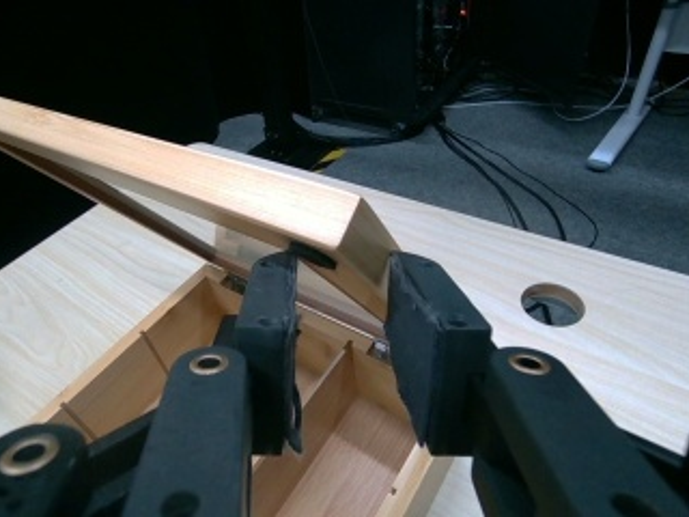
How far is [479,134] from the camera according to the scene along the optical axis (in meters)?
1.762

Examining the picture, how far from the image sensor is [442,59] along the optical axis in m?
1.905

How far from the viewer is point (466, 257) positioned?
468mm

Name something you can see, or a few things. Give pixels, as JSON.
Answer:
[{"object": "lid", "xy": [147, 162]}]

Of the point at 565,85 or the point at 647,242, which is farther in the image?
the point at 565,85

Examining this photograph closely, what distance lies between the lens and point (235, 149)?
1734mm

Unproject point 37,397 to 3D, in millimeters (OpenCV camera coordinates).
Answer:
(-272, 123, 390)

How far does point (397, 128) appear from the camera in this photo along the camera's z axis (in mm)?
1815

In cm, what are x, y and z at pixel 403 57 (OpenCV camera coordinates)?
(20.1, -69.8, 164.0)

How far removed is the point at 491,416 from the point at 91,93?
1453mm

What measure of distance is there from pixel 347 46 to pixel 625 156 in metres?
0.992

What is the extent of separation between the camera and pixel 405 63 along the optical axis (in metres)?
1.651

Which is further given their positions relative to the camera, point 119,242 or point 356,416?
point 119,242

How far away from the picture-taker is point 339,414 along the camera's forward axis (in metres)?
0.340

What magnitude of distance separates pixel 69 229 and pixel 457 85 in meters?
1.692

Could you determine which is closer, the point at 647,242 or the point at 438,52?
the point at 647,242

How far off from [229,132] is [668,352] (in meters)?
1.718

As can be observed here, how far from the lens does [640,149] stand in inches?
62.50
